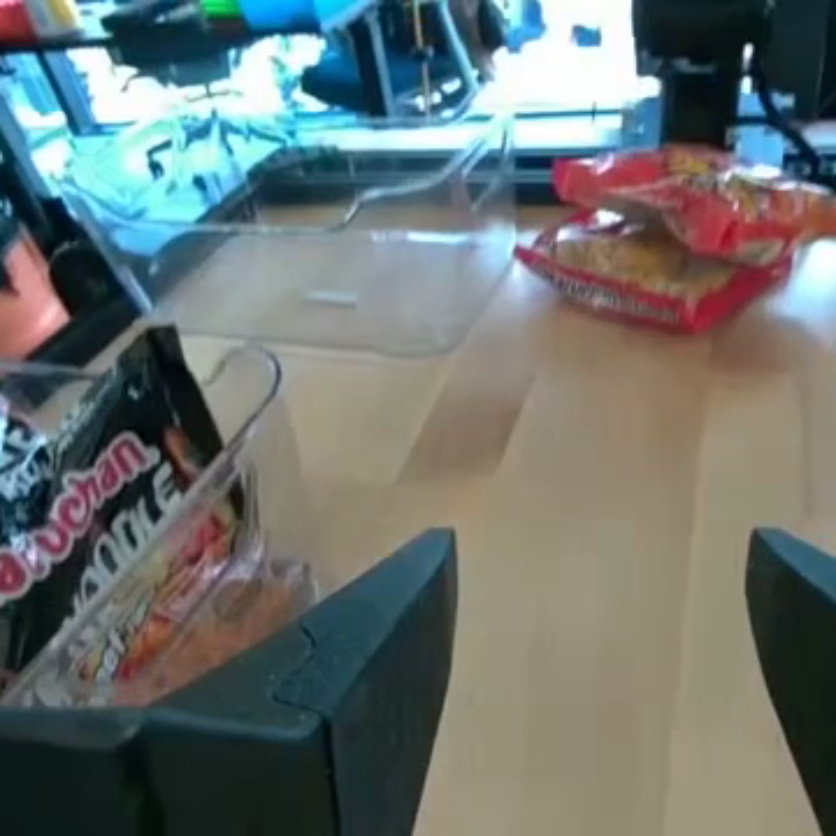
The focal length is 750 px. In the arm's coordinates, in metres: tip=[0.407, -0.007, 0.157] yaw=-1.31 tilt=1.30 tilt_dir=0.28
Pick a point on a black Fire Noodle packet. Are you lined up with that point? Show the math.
Black Fire Noodle packet: pixel (45, 530)
Going straight down, the gripper lands: below the picture
Offset right in the picture ~ -0.154 m
Offset up in the picture ~ 0.078 m
Picture right, in the arm's axes = (cos(yaw), sin(yaw)) = (cos(-1.31), sin(-1.31)) = (0.258, -0.966)
Picture up, in the arm's axes = (-sin(yaw), cos(yaw)) = (0.966, 0.258)
Move = offset right * picture right + offset up * picture up = -0.154 * (0.258, -0.966) + 0.078 * (0.966, 0.258) = (0.036, 0.169) m
Target = tip + move = (0.407, -0.007) + (0.036, 0.169) = (0.443, 0.162) m
Distance to move = sqrt(0.036**2 + 0.169**2) = 0.173 m
Lined up (within 0.02 m)? 0.173 >= 0.02, so no
